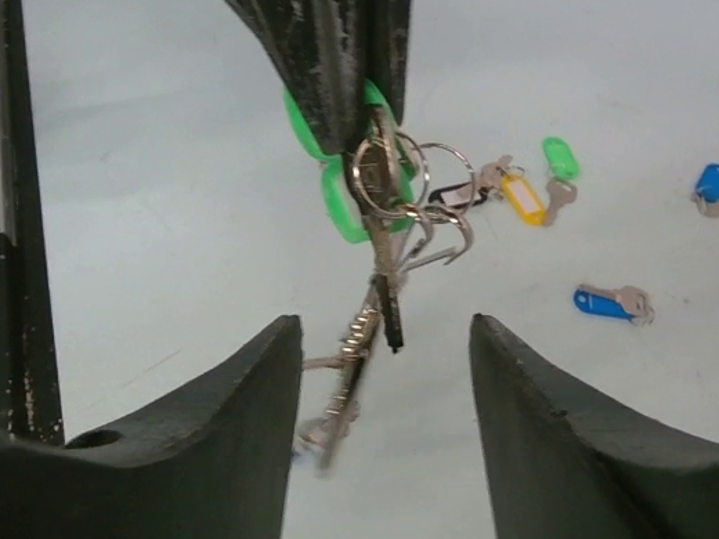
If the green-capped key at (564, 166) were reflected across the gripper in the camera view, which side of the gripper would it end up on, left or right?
left
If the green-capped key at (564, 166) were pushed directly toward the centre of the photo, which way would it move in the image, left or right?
left
